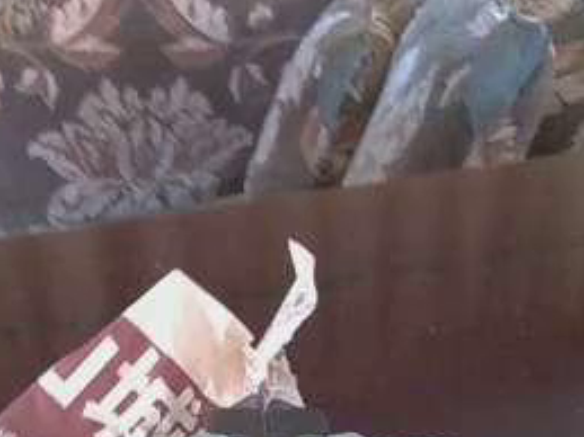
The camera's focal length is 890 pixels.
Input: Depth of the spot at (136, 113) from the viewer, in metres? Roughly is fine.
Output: Its depth is about 1.22m.
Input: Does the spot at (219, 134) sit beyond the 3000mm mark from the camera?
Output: No
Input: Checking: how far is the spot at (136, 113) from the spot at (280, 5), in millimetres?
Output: About 252mm, straight-line.
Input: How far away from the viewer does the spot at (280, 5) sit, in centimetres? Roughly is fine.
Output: 123cm from the camera.
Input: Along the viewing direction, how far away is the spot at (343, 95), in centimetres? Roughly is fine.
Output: 94cm.
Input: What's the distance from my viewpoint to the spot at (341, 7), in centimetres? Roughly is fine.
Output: The camera is 114cm from the spot at (341, 7).
